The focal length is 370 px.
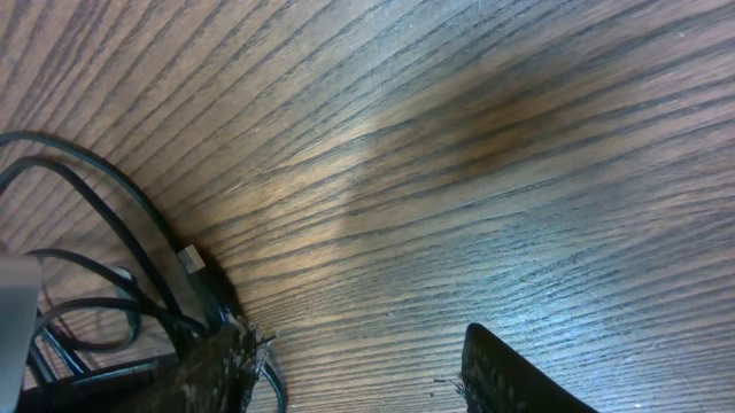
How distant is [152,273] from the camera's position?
0.19 m

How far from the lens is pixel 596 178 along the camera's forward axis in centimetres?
11.8

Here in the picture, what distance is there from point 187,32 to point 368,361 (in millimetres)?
160

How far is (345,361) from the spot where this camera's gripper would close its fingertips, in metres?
0.09

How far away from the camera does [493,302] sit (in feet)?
0.47

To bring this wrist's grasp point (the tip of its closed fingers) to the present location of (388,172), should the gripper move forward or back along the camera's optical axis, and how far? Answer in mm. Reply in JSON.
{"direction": "forward", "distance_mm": 43}

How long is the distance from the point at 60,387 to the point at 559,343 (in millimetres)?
195

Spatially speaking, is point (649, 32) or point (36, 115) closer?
point (649, 32)

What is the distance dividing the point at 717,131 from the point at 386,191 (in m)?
0.10

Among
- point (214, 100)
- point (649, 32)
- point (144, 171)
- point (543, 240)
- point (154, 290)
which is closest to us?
point (649, 32)

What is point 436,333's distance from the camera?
157 millimetres

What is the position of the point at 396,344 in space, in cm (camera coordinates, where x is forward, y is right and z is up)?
(16.5, 1.4, -6.2)

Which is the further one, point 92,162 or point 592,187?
point 92,162

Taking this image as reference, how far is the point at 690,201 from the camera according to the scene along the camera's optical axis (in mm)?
112

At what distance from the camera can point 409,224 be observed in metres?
0.14

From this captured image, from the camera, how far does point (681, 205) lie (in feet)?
0.37

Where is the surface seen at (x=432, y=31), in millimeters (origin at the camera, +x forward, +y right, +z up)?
(117, 21, 55)

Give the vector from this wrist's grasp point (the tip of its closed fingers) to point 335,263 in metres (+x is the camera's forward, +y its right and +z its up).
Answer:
(0.065, -0.012, 0.010)

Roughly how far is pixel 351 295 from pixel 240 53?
10.7 centimetres

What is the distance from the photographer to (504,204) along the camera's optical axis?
0.425 feet

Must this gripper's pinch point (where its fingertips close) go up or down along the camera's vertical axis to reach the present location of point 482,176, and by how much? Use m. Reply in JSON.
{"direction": "up", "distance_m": 0.045}

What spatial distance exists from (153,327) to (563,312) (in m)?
0.21

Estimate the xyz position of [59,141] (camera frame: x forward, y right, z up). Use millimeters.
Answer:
(184, -152, 31)

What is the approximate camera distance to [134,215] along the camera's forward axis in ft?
0.61

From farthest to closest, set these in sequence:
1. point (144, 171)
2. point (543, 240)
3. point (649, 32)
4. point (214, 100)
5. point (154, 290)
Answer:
point (154, 290) → point (144, 171) → point (214, 100) → point (543, 240) → point (649, 32)

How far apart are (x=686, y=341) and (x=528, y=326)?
5.0 cm

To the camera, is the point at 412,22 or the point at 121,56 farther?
the point at 121,56
